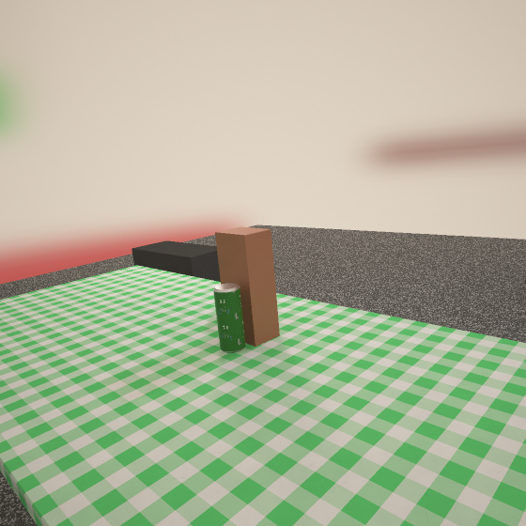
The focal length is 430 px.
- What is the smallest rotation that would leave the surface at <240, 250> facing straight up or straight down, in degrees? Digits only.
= 90
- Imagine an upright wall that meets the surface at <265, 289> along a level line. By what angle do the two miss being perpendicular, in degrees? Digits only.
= 90
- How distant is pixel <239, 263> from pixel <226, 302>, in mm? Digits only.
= 85
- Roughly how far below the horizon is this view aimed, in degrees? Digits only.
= 13
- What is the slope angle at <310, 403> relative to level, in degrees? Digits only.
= 0
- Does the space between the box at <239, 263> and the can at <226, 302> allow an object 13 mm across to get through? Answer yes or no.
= No
